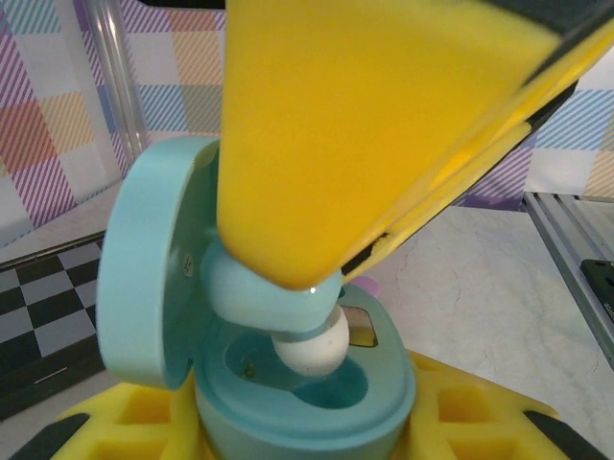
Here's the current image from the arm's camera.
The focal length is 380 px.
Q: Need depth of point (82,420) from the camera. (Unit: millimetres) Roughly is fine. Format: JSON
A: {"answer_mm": 59}
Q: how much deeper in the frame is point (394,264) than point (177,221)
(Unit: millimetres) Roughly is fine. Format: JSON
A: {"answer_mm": 406}
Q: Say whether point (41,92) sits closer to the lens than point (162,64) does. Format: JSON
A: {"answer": true}
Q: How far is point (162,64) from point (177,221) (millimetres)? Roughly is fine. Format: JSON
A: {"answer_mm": 750}
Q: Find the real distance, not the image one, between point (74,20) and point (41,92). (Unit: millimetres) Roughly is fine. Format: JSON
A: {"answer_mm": 146}
